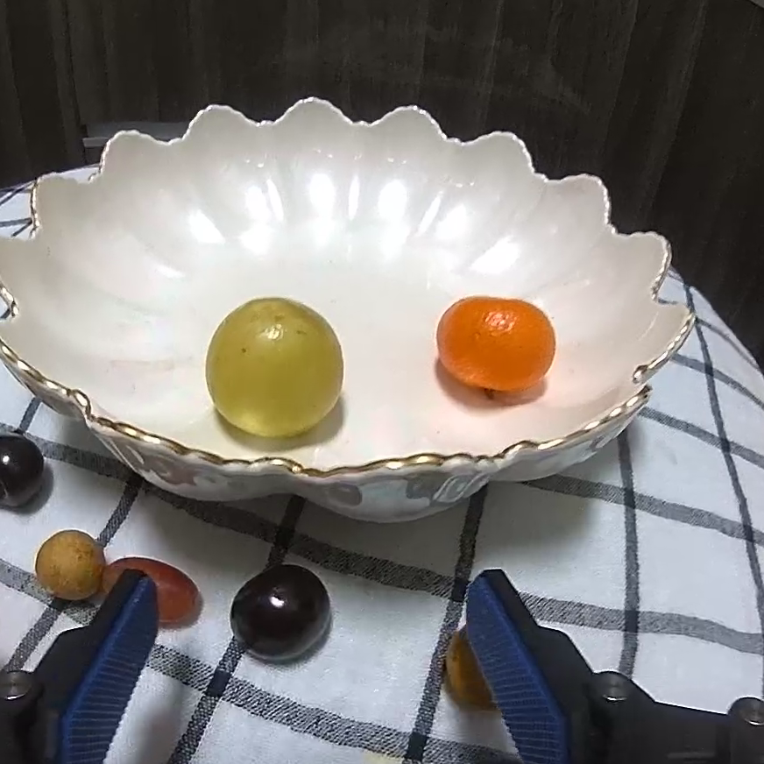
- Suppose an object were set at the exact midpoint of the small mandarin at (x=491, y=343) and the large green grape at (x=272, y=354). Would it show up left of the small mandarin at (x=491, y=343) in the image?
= yes
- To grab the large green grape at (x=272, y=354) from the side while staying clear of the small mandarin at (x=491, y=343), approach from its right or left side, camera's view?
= left
